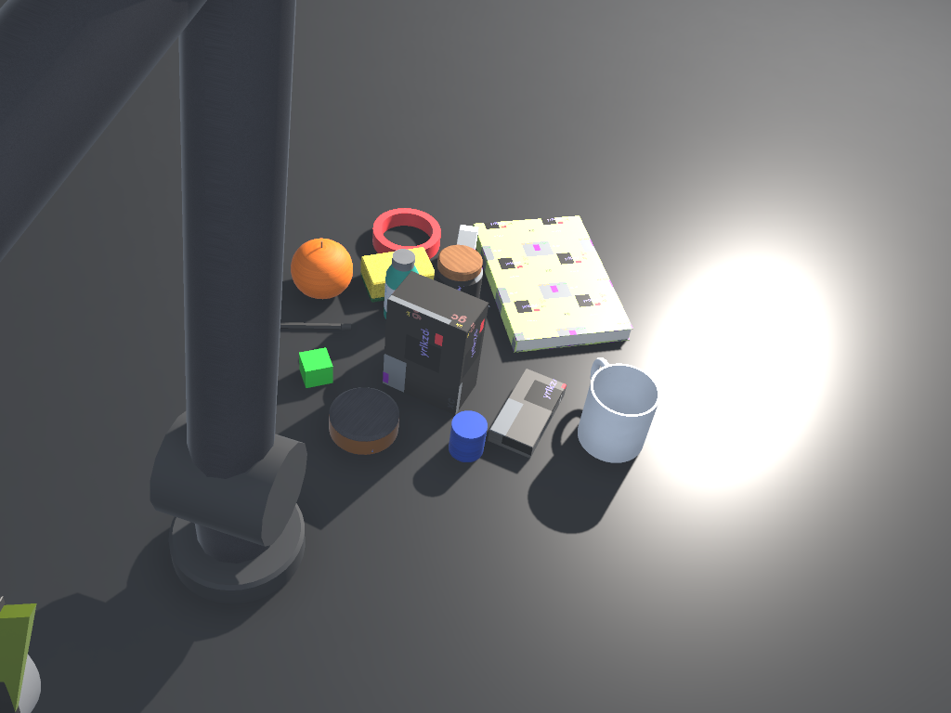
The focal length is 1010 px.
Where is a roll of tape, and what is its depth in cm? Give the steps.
Position in the image: (410, 220)
Edges: (374, 228), (439, 235)
Apparent size = sqrt((439 - 374)^2 + (235 - 228)^2) = 65 px
Real size ≈ 9.6 cm
Depth = focal length * real size / apparent size = 1010 * 9.6 / 65 = 149.2 cm
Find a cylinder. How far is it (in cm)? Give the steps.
Position in the image: (467, 436)
Edges: (464, 462), (471, 411)
Apparent size = sqrt((471 - 464)^2 + (462 - 411)^2) = 51 px
Real size ≈ 6.2 cm
Depth = focal length * real size / apparent size = 1010 * 6.2 / 51 = 122.8 cm
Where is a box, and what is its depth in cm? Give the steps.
Position in the image: (527, 413)
Edges: (506, 401), (548, 424)
Apparent size = sqrt((548 - 506)^2 + (424 - 401)^2) = 48 px
Real size ≈ 6.0 cm
Depth = focal length * real size / apparent size = 1010 * 6.0 / 48 = 126.2 cm
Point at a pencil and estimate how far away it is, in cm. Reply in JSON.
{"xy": [316, 326], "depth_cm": 135.5}
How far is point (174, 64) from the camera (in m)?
1.762
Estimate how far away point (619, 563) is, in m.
1.158
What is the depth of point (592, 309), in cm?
141.1
